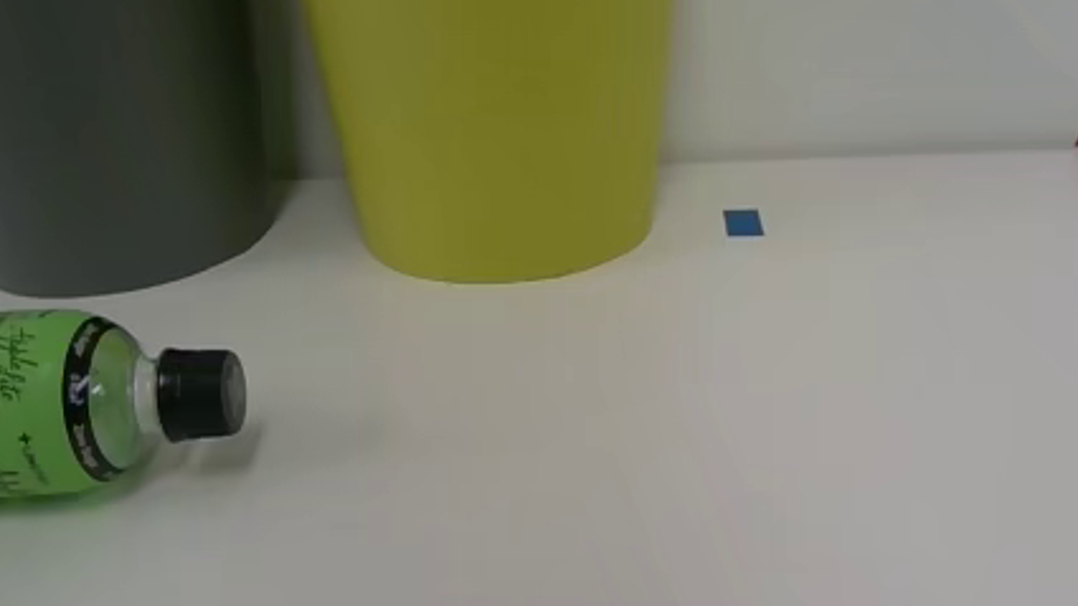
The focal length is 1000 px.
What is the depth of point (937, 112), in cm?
60.3
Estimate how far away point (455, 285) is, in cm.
48.2
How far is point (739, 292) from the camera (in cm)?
46.0
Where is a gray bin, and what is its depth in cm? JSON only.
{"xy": [95, 59], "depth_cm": 43.7}
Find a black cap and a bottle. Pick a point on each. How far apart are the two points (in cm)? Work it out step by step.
Black cap: pixel (188, 391), depth ≈ 32.9 cm
Bottle: pixel (6, 401), depth ≈ 31.1 cm
Gap across the image ≈ 5.2 cm
Depth gap = 32.9 - 31.1 = 1.8 cm
Distance = √(gap across the image² + depth gap²) = √(5.2² + 1.8²) = 5.5 cm
